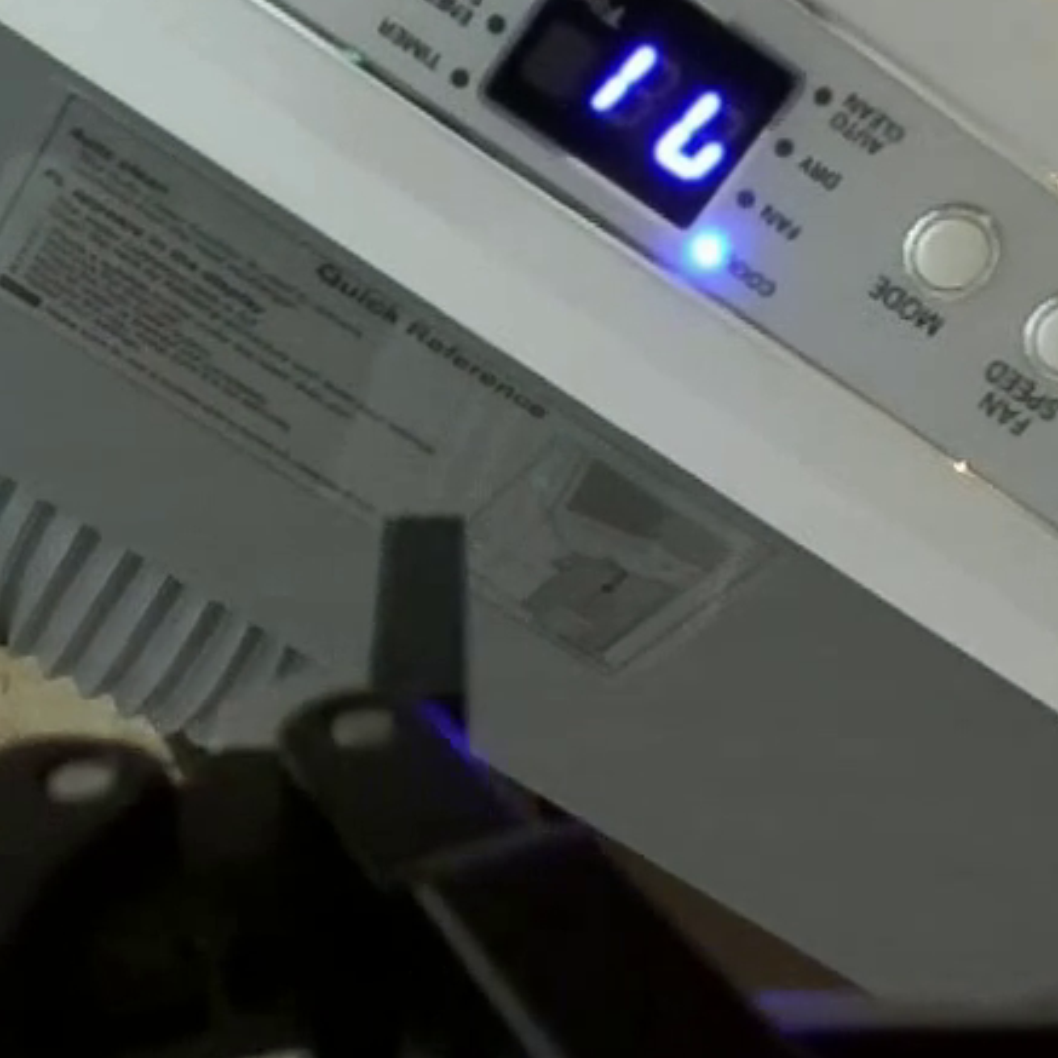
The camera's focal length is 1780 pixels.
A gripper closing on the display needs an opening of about 3.9 centimetres.
